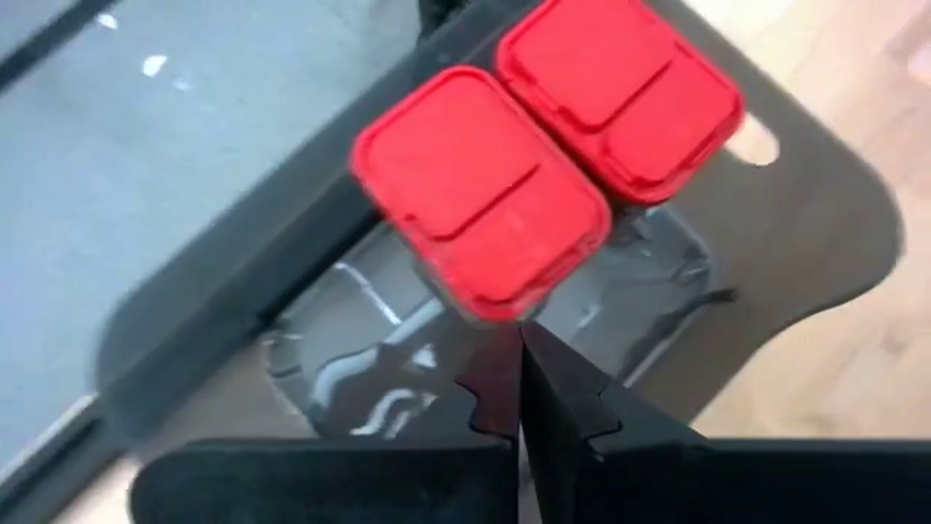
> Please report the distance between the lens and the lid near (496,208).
12.0 centimetres
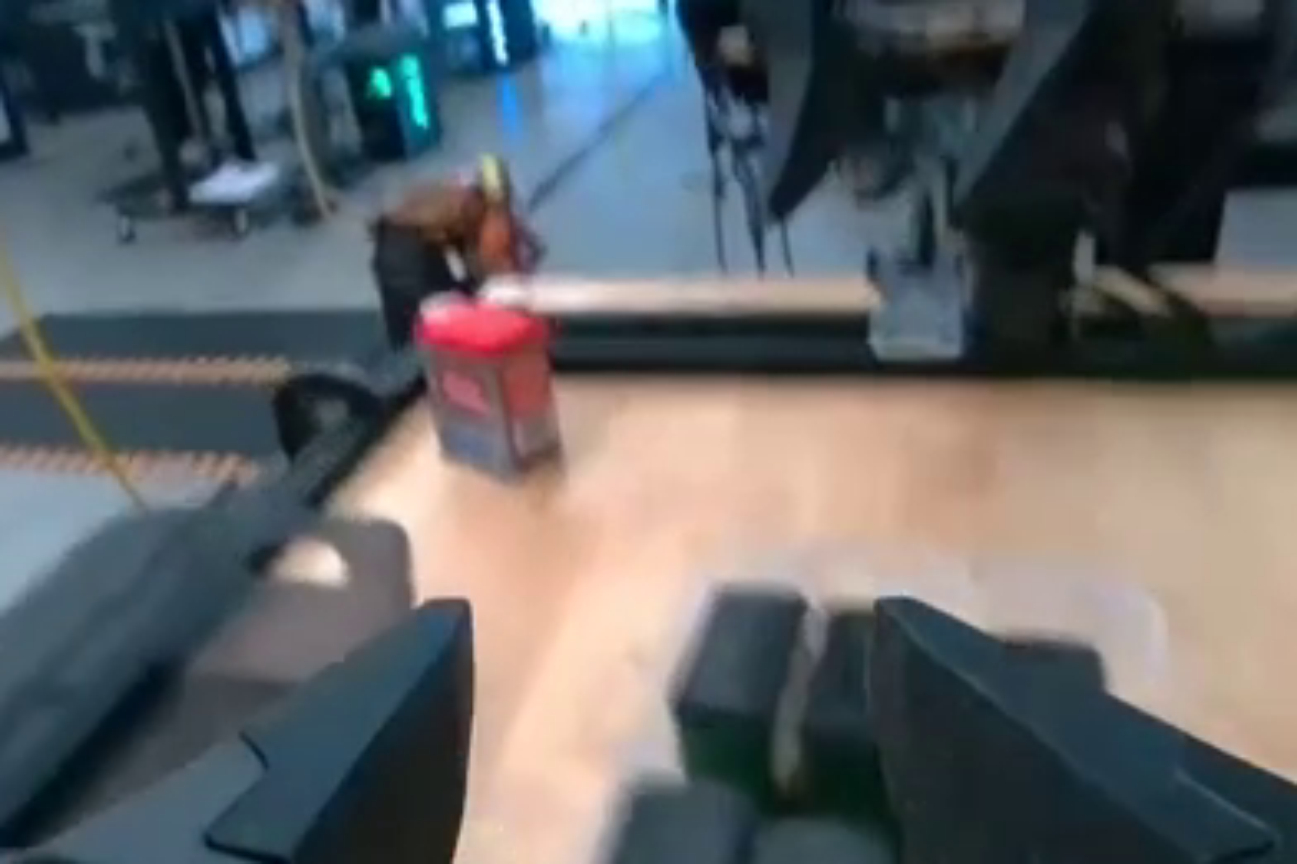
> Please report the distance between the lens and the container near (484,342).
55.6 centimetres
